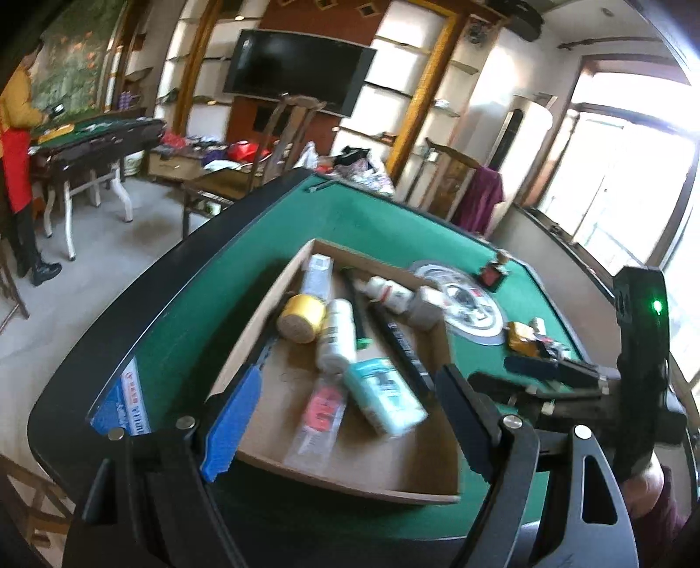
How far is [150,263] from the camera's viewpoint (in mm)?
1204

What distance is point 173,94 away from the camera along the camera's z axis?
169.2cm

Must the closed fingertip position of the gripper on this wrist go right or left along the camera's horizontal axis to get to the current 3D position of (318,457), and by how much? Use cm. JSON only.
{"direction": "left", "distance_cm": 2.3}

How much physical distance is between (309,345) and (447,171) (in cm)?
141.0

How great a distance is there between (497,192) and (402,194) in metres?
1.122

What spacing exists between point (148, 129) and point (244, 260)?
155.6 centimetres

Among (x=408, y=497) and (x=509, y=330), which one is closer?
(x=408, y=497)

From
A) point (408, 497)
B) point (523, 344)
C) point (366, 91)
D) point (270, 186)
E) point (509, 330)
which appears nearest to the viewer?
point (408, 497)

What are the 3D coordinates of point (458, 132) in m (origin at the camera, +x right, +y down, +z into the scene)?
(0.897, -1.332, 1.793)

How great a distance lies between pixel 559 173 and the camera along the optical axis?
1.558 m

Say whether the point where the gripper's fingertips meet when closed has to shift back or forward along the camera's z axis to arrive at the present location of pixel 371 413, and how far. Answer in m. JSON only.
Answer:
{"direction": "forward", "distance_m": 0.078}

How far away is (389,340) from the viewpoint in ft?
1.020

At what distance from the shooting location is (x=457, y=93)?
1644 millimetres

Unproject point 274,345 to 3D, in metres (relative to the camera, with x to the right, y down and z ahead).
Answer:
(-0.074, 0.051, 0.257)

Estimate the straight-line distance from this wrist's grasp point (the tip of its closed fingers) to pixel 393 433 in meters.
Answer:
0.107

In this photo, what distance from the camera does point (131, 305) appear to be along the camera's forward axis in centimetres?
22.1

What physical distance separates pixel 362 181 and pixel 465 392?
6.595 ft

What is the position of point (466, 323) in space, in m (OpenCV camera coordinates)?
(0.192, 0.048, 0.411)

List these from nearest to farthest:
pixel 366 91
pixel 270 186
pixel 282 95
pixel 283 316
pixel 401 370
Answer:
pixel 283 316 < pixel 401 370 < pixel 270 186 < pixel 282 95 < pixel 366 91

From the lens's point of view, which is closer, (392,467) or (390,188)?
(392,467)

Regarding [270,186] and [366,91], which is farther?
[366,91]

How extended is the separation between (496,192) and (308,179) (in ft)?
3.494

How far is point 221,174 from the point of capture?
48.96 inches

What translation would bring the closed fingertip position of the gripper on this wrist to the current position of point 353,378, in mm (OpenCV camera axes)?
(4, 38, 94)

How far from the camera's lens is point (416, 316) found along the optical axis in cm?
34.2

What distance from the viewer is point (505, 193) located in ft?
5.893

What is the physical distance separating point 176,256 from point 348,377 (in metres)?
0.270
